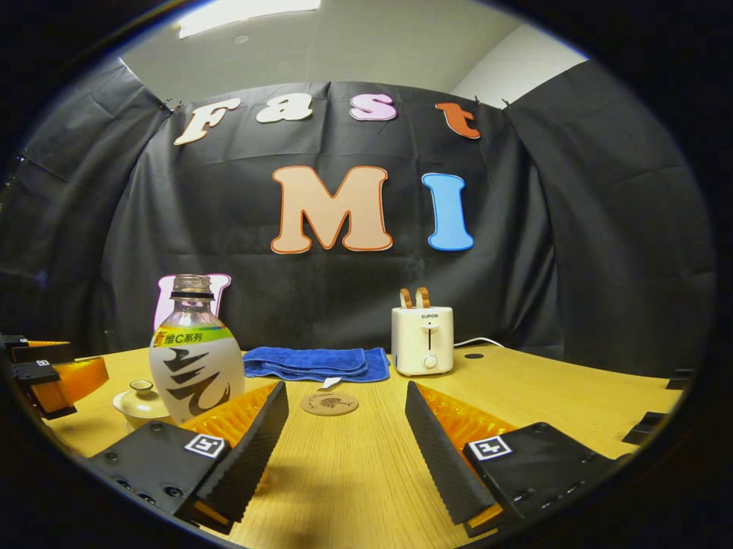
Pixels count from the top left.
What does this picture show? It shows a fisheye view of a gripper over a tabletop with a few household items, in front of a black curtain with big letters on it.
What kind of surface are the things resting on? A light wooden table
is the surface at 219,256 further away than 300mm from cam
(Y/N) Y
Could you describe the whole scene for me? A black and orange gripper reaches over a light wooden table that holds a bottle, a lidded white dish, a folded blue cloth, a round coaster and a small white toaster. Behind the table hangs a black cloth backdrop decorated with large colourful letters. A bright ceiling light is visible at the top.
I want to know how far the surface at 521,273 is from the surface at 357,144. about 793mm
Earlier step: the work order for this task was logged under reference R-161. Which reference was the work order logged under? The work order was logged under reference R-161.
